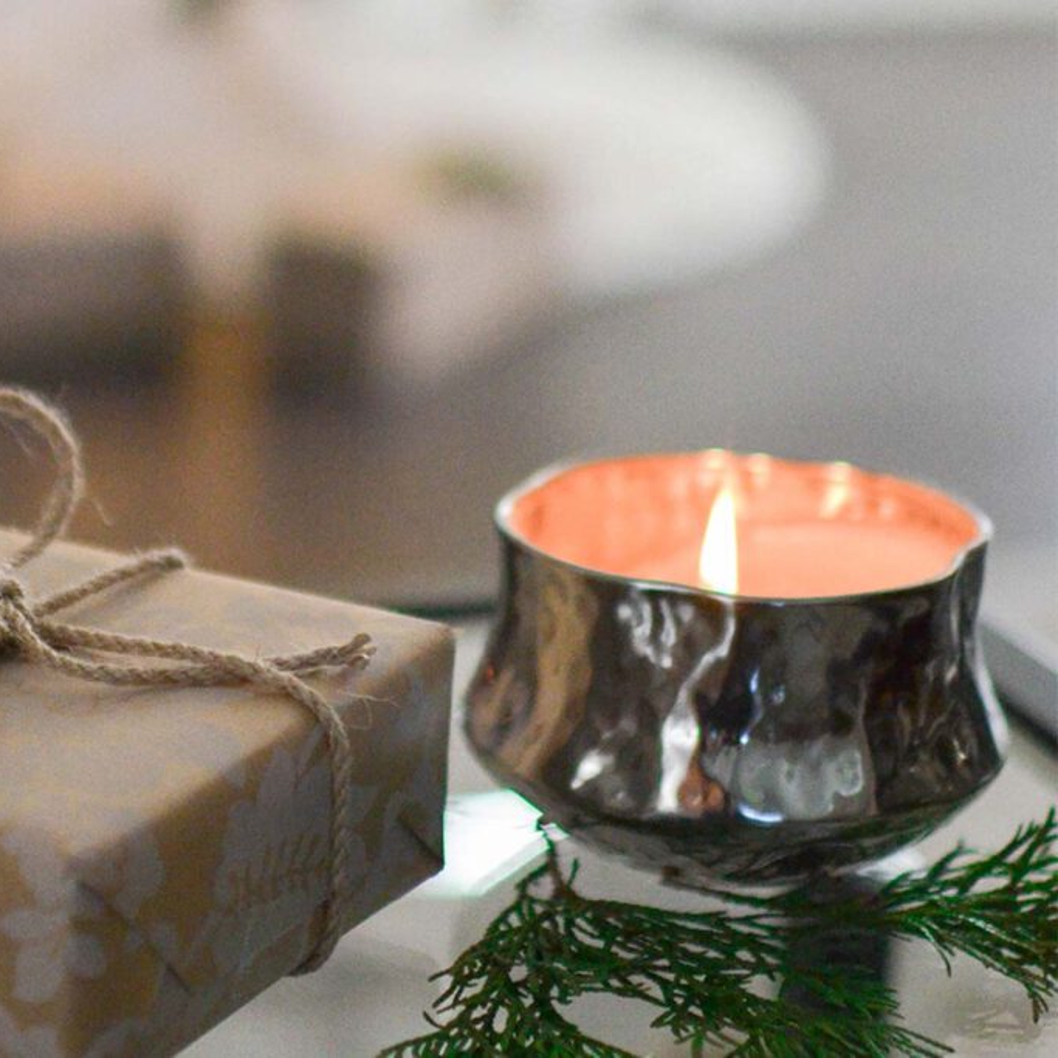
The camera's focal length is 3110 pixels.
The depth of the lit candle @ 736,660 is fifty-one centimetres.
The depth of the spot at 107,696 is fifty centimetres.
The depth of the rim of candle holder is fifty-two centimetres.
